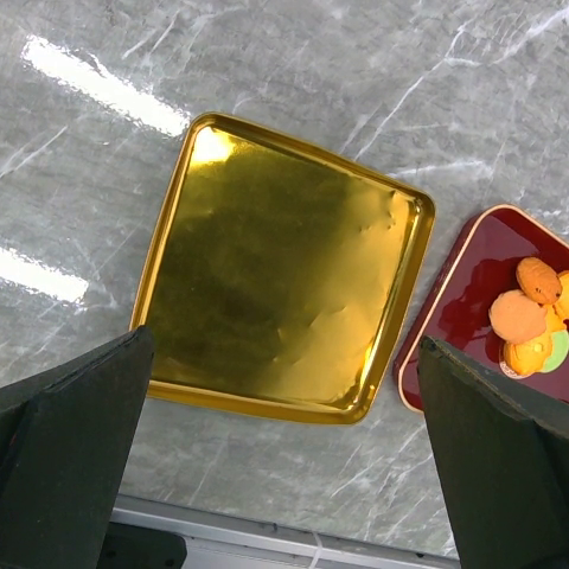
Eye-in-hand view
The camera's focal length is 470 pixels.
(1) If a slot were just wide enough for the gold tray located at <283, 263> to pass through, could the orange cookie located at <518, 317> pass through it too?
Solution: yes
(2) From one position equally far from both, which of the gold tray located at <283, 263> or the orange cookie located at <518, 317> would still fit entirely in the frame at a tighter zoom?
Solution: the orange cookie
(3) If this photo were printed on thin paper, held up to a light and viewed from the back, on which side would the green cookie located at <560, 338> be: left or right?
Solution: left
